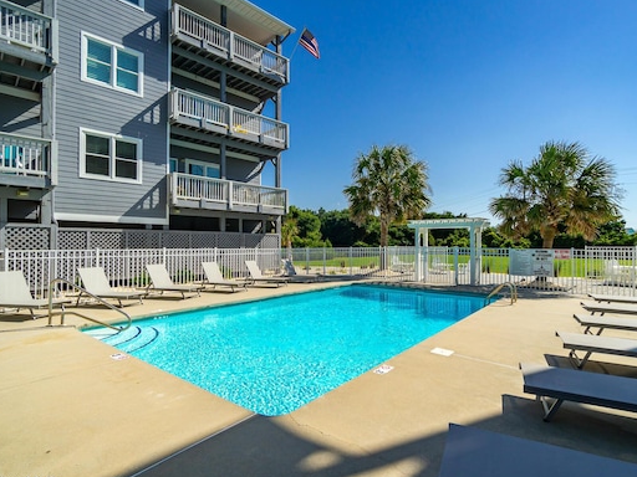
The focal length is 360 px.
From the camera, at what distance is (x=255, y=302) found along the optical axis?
12181 mm

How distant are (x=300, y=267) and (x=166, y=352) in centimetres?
1407

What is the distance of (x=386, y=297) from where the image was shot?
46.7 ft

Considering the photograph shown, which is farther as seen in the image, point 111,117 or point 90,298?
point 111,117

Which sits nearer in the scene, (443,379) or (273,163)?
(443,379)

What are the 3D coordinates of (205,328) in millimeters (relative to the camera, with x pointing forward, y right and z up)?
(9094, -2785, -2256)

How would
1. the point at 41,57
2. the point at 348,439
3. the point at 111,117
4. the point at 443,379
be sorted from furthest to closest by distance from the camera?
the point at 111,117 > the point at 41,57 > the point at 443,379 > the point at 348,439

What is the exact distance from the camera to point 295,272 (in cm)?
1745

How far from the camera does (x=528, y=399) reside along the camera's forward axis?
367 cm

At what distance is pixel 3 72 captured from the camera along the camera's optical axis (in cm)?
1191

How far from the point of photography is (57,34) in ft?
41.6

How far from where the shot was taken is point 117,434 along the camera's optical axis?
3.16m

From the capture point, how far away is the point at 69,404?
3.79 metres

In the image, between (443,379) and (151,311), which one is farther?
(151,311)

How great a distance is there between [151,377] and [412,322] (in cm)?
722

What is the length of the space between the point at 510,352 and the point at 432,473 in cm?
364

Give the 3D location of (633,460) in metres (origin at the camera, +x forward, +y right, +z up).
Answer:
(2.59, 2.44, -1.72)

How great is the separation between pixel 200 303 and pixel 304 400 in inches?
256

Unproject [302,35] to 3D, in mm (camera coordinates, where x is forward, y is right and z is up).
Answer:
(19174, -778, 10807)

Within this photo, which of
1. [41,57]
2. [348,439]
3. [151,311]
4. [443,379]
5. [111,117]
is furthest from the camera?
[111,117]

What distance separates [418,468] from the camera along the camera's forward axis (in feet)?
8.30

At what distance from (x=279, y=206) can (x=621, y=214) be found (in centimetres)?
1477

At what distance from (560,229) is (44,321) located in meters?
17.5
